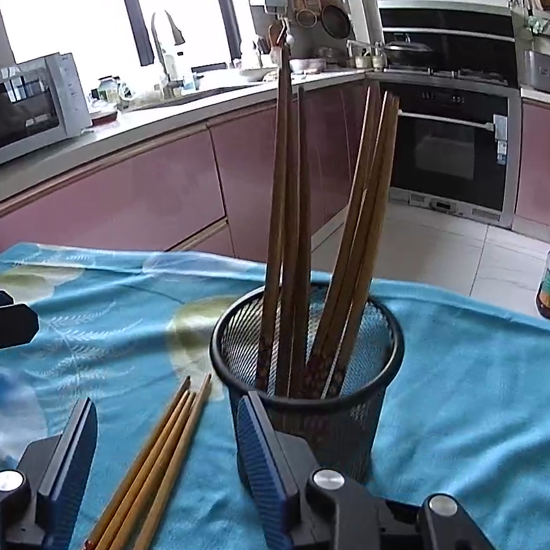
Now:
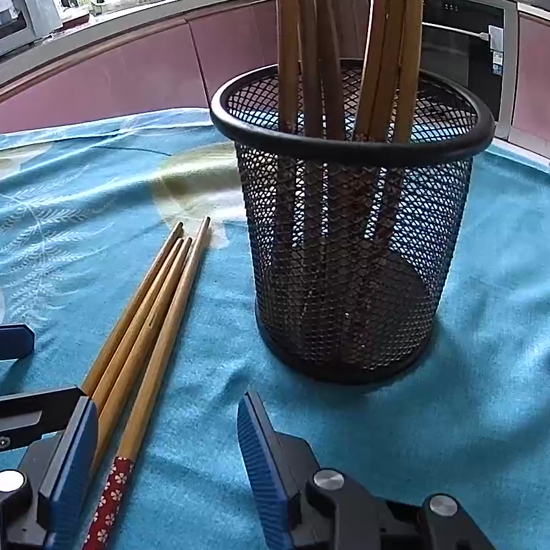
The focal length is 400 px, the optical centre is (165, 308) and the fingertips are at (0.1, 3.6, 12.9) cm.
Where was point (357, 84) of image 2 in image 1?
[323, 295]
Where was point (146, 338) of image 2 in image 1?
[157, 471]
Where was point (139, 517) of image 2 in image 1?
out of view
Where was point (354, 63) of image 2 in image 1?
[322, 284]
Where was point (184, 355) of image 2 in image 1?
[183, 485]
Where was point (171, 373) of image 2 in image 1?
[174, 497]
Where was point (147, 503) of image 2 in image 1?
out of view
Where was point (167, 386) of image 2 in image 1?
[170, 506]
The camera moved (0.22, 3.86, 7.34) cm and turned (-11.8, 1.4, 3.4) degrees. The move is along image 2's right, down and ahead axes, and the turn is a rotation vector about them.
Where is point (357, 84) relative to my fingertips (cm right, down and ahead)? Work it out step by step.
Same point in image 1: (323, 295)
Lens distortion: too large to triangulate
Depth ≈ 12.8 cm
Right of the camera ≈ 7.7 cm
Down from the camera ≈ -9.0 cm
Offset = (right, down, depth) - fingertips = (7.7, -9.0, 12.8) - (0.1, 3.6, 12.9) = (7.6, -12.6, -0.1) cm
Between the fingers? no
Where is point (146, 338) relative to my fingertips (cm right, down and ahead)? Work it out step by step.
Same point in image 1: (157, 471)
Lens distortion: too large to triangulate
Depth ≈ 17.9 cm
Right of the camera = (x - centre x) · depth / focal length = (146 - 165) · 17.9 / 400 = -0.9 cm
Down from the camera = (y - centre y) · depth / focal length = (338 - 308) · 17.9 / 400 = 1.3 cm
Offset = (right, down, depth) - fingertips = (-0.9, 1.3, 17.9) - (0.1, 3.6, 12.9) = (-1.0, -2.3, 5.0) cm
Between the fingers? no
